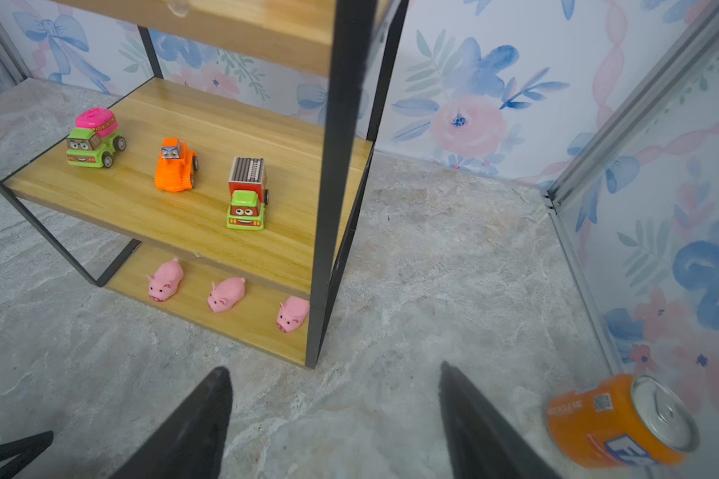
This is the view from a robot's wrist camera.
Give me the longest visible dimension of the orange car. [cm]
4.5
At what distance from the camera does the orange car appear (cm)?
26.3
